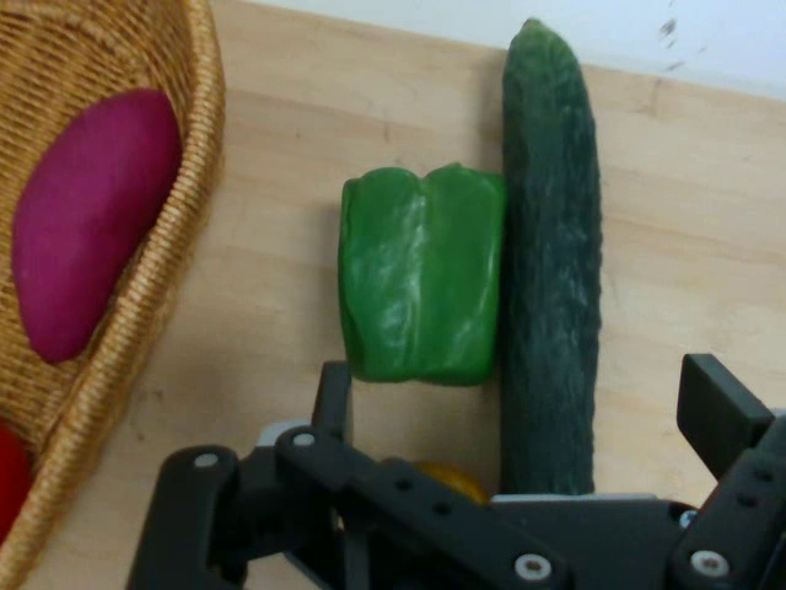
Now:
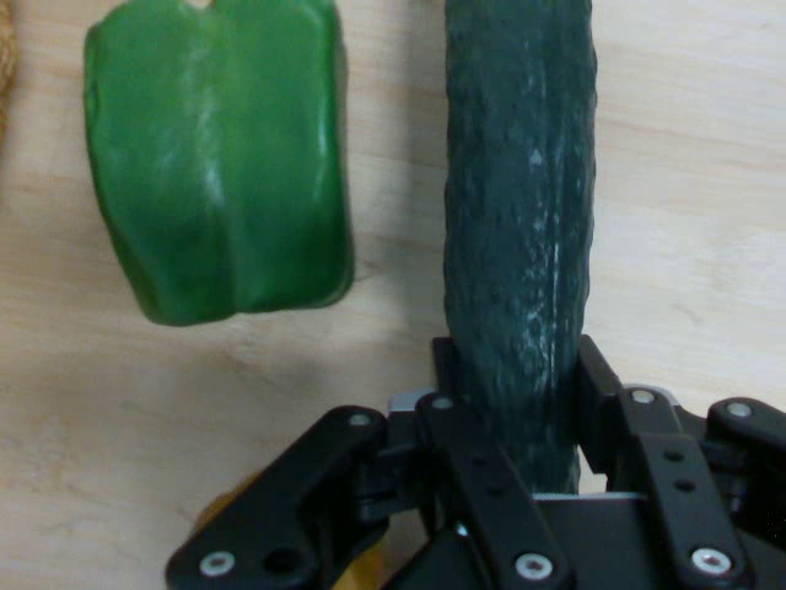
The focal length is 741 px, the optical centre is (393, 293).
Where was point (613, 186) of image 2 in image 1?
[633, 270]
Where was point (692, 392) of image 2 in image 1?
hidden
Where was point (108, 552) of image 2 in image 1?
hidden
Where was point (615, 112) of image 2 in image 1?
[634, 217]
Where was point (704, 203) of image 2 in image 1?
[703, 285]
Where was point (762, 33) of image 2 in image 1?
[745, 163]
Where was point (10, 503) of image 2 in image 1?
hidden
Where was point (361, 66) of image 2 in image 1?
hidden
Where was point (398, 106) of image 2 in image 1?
hidden
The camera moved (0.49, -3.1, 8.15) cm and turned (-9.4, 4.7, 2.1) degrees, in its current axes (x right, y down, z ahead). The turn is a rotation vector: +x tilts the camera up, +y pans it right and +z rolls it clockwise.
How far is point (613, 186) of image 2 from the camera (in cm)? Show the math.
In image 1: (633, 270)
Lens distortion: small
Corrected for the turn = (633, 270) rotated by (9.4, -4.7, -2.1) degrees = (568, 141)
Disparity in x = 568 - 613 = -45 px
Pixels from centre = 568 - 393 = 175 px
Depth = (focal length * move right - pixels from centre * move ahead) / disparity = (741 * 0.49 - 175 * 8.15) / (-45) = (363.09 - 1426.25) / (-45) = -1063.16 / (-45) = 23.6 cm
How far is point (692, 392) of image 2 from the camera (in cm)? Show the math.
In image 1: hidden, so can't triangulate
Depth ~ 23.1 cm
